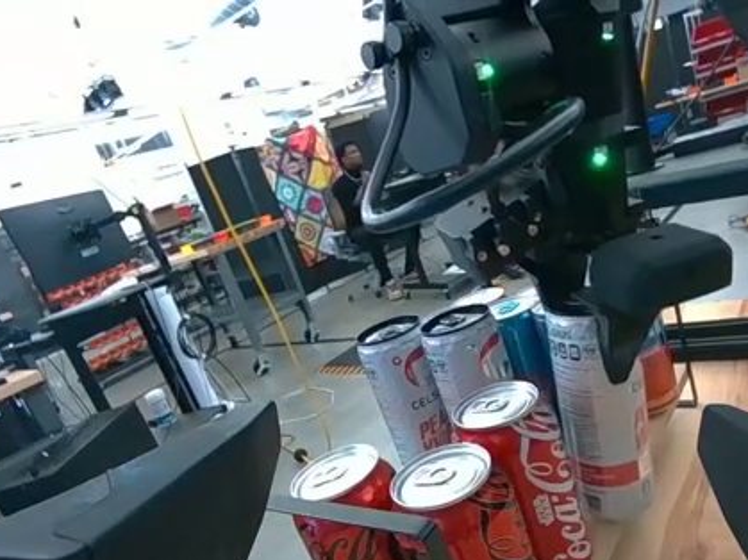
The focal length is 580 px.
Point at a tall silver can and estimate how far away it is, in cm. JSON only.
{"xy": [466, 355], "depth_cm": 40.6}
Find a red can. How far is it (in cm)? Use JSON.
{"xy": [507, 421], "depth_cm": 32.6}
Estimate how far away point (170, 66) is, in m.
4.998
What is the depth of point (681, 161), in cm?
109.9
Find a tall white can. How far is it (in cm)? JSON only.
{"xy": [602, 409], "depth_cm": 37.9}
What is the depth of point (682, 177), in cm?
100.1
